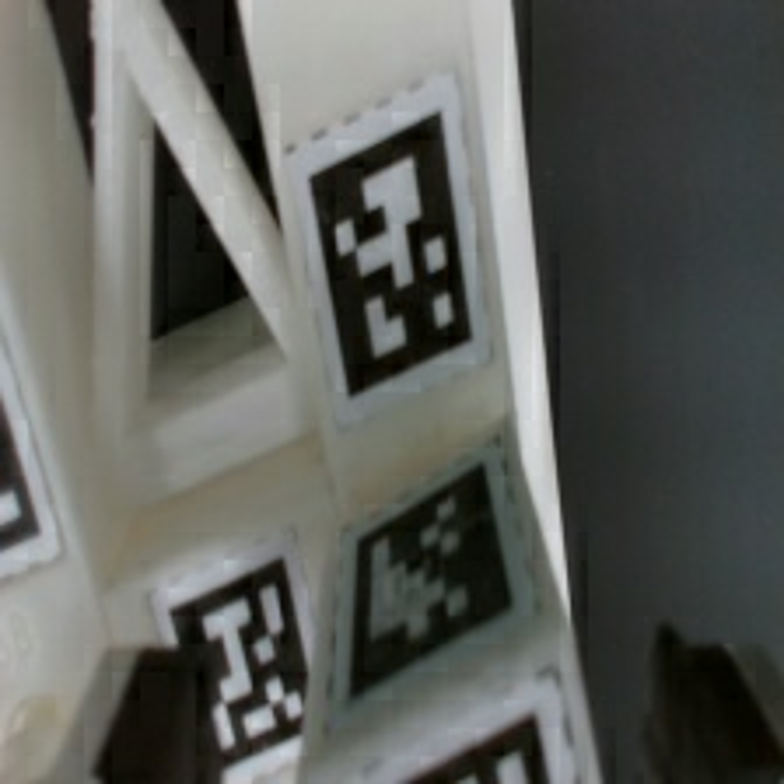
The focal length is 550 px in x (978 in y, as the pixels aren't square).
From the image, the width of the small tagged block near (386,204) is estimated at 2.6 centimetres.
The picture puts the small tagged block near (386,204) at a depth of 8.4 centimetres.
